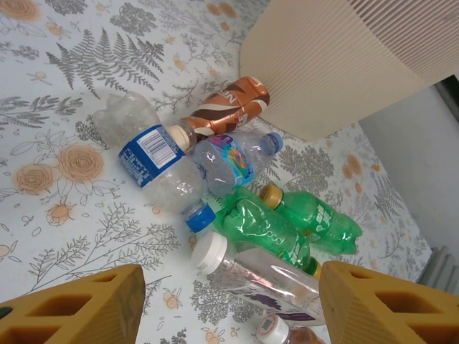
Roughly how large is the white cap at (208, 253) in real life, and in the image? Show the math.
True size ≈ 3.8 cm
Endpoints: (200, 270), (218, 234)
Size in the image = √((218 - 200)² + (270 - 234)²) = 40 px
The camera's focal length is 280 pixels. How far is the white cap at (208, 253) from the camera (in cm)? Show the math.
Depth = focal length · true size / size in the image = 280 · 3.8 / 40 = 26.6 cm
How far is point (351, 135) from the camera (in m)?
0.63
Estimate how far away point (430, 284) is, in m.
0.56
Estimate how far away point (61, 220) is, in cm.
25.0
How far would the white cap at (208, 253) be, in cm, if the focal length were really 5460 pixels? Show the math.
Depth = focal length · true size / size in the image = 5460 · 3.8 / 40 = 518.7 cm
